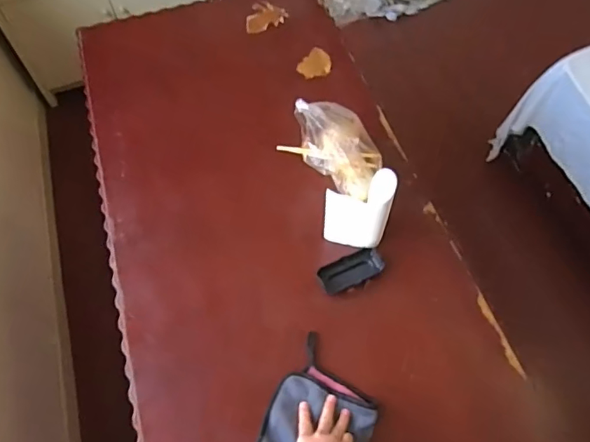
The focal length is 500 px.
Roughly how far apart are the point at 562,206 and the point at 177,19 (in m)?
1.28

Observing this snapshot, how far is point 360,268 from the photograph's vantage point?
848 mm

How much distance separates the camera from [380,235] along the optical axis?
33.89 inches

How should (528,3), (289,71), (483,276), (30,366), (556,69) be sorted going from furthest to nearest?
(528,3) → (483,276) → (556,69) → (30,366) → (289,71)

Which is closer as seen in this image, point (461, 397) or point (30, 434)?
point (461, 397)

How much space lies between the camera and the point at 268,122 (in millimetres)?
995

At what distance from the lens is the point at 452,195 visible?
6.129ft

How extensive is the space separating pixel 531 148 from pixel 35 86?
1.86 m

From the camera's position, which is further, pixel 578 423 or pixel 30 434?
pixel 578 423

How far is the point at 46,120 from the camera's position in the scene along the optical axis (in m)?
1.97

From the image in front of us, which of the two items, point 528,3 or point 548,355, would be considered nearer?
point 548,355

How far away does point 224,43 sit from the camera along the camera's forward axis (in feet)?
3.84

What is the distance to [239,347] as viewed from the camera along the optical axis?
2.591ft

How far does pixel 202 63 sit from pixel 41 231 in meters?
0.82

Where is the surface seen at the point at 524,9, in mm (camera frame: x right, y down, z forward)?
(999, -924, 2187)

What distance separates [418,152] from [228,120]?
108.2 cm

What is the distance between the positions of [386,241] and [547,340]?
1.05 m

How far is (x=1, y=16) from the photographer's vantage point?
173.0cm

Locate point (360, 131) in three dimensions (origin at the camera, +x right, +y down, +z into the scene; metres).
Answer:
(0.121, -0.165, 0.924)

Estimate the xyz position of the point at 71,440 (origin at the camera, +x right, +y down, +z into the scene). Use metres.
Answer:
(-0.586, 0.576, 1.315)

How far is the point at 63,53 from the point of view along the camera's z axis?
189.3cm

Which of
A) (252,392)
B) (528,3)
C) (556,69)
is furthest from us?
(528,3)

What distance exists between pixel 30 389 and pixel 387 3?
200.4 centimetres
